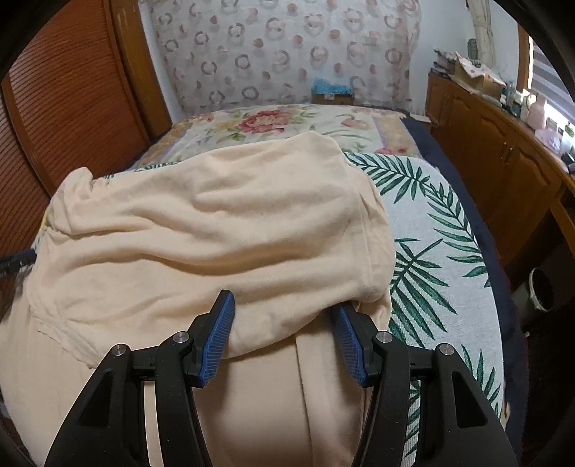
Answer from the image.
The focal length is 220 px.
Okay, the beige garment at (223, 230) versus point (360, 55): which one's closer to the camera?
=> The beige garment at (223, 230)
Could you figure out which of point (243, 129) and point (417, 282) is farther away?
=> Point (243, 129)
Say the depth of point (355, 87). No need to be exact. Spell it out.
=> One hundred forty-four centimetres
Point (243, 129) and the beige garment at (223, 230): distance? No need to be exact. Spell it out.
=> Ninety-nine centimetres
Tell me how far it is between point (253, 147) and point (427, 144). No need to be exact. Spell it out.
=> Ninety-four centimetres
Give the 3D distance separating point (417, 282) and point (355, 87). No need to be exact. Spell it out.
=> One hundred eighty-nine centimetres
